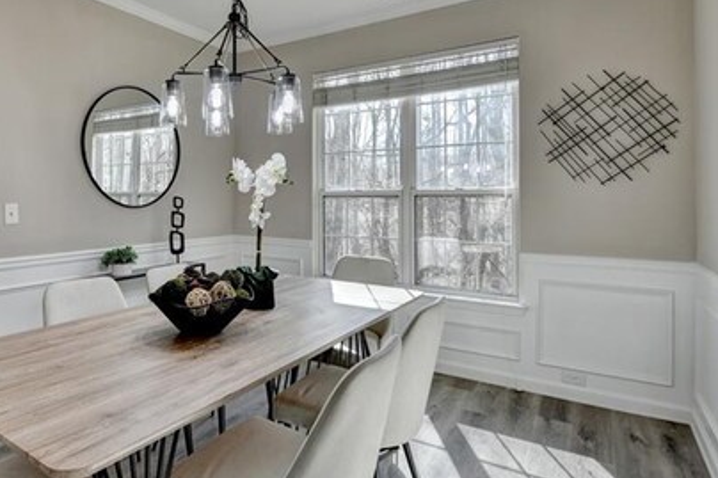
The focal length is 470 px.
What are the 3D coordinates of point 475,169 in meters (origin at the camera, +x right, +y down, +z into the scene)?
(0.78, -0.51, 3.48)

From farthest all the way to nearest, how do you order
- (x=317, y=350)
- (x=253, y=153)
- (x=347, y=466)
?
1. (x=253, y=153)
2. (x=317, y=350)
3. (x=347, y=466)

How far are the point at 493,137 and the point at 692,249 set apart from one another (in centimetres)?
125

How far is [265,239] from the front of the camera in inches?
165

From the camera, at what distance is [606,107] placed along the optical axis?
10.1 ft

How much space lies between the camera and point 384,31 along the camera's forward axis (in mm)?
3648

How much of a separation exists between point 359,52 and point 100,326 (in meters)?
2.93

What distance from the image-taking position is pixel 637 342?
3130mm

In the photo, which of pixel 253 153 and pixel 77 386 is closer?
pixel 77 386

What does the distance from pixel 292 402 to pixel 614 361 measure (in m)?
2.16

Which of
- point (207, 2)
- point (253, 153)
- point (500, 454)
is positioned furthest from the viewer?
point (253, 153)

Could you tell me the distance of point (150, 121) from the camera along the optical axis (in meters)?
3.41

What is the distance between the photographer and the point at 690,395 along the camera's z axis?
3.03 metres

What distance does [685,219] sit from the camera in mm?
2990

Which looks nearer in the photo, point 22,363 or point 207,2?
point 22,363

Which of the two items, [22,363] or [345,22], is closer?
[22,363]

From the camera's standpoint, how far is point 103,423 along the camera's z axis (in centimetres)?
100

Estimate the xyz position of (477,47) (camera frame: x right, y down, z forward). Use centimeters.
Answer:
(79, -134, 334)

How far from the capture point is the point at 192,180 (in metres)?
3.86

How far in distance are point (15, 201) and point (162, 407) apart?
2.26 meters

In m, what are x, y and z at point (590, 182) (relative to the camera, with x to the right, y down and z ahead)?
(1.38, -0.37, 3.16)

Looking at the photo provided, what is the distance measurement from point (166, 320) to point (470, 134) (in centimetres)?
250

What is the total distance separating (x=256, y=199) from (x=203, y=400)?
1073 millimetres
